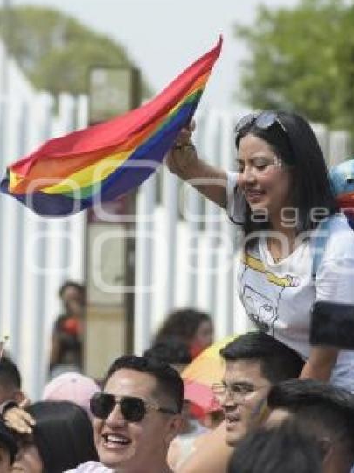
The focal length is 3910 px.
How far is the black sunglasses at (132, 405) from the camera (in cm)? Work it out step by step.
Edge pixels: (89, 403), (176, 414)
Physical size ≈ 28.5 cm
Apparent size = sqrt((176 - 89)^2 + (414 - 403)^2) = 88 px
Depth = focal length * physical size / apparent size = 3910 * 28.5 / 88 = 1266.3 cm
